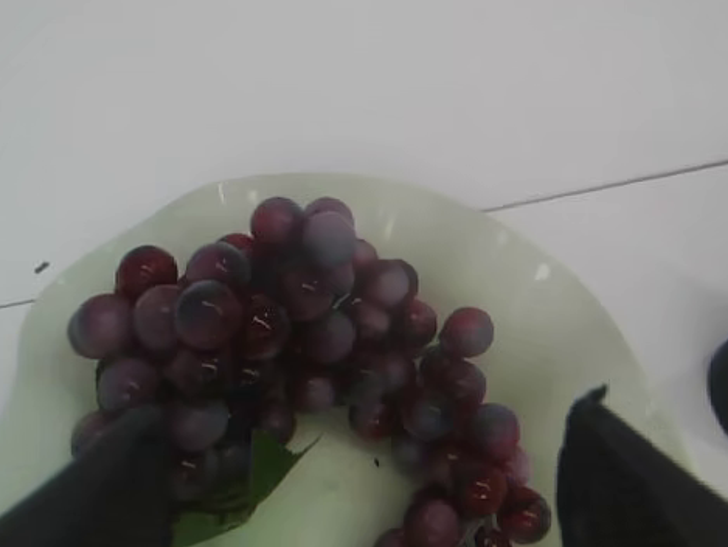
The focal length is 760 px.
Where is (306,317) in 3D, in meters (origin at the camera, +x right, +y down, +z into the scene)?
(-0.018, 0.014, 0.239)

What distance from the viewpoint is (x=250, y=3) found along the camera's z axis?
1.372 ft

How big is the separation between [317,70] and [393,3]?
7.8 centimetres

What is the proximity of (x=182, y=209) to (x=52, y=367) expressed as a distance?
88mm

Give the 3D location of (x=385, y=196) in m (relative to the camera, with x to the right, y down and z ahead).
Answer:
(0.009, -0.032, 0.315)

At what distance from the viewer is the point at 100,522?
0.089 metres

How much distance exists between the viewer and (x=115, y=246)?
1.025 feet

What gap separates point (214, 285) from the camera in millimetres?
202

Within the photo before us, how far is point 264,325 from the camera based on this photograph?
0.694 feet

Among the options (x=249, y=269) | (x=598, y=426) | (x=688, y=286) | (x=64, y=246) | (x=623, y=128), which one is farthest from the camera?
(x=623, y=128)

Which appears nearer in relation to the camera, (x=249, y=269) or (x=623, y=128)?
(x=249, y=269)

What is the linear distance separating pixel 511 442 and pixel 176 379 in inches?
4.16

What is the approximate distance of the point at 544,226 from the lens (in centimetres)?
36.5

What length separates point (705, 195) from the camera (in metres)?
0.396

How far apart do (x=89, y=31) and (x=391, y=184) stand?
0.183 meters

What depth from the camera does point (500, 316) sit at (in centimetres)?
28.8

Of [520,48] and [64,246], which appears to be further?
[520,48]
